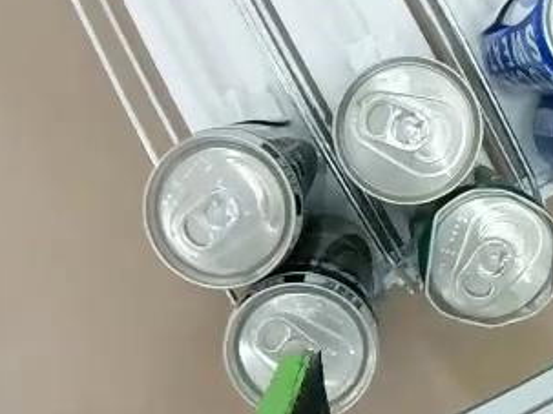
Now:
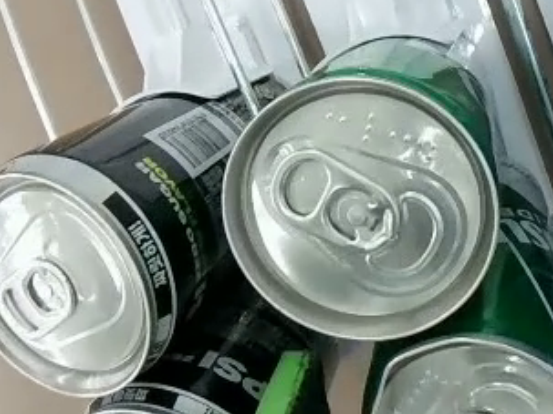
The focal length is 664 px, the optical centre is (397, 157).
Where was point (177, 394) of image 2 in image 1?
[304, 274]
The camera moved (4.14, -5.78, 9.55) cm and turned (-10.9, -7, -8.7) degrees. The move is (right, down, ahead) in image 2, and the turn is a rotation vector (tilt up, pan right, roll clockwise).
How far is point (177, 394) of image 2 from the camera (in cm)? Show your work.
In image 1: (304, 274)
Lens distortion: too large to triangulate
Depth by eye ≈ 13.6 cm
